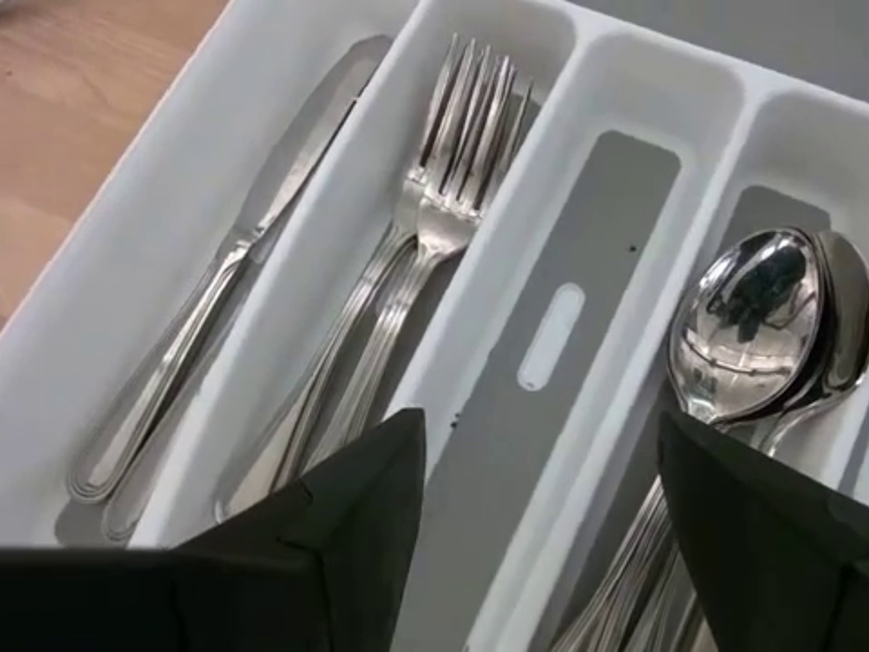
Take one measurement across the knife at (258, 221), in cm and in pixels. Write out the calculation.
Real size ≈ 21.4 cm
Endpoints: (78, 501), (379, 36)
Size in the image = √((379 - 78)² + (501 - 36)²) = 554 px
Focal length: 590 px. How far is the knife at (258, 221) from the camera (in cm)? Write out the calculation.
Distance from the camera = focal length · real size / size in the image = 590 · 21.4 / 554 = 22.8 cm
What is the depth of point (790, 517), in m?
0.067
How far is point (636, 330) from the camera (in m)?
0.204
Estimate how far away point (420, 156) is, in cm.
22.0
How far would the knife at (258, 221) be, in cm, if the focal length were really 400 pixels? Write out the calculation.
Distance from the camera = focal length · real size / size in the image = 400 · 21.4 / 554 = 15.5 cm
